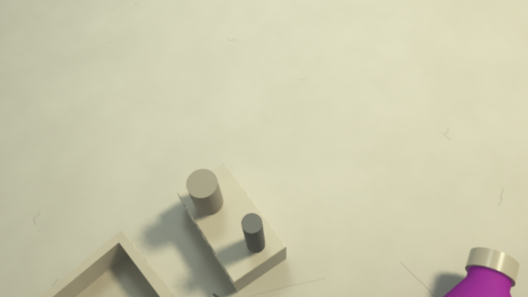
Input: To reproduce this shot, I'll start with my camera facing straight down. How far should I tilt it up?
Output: 29°
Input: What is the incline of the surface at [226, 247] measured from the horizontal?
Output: 0°
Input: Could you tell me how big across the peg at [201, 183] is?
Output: 0.9 inches
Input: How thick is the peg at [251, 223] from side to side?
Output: 0.5 inches
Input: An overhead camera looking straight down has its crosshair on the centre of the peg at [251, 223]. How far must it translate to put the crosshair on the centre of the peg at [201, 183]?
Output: 2.0 inches
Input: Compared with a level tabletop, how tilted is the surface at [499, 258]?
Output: 4°
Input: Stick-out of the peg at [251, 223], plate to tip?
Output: 1.8 inches
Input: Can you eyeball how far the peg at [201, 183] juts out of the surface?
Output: 1.4 inches
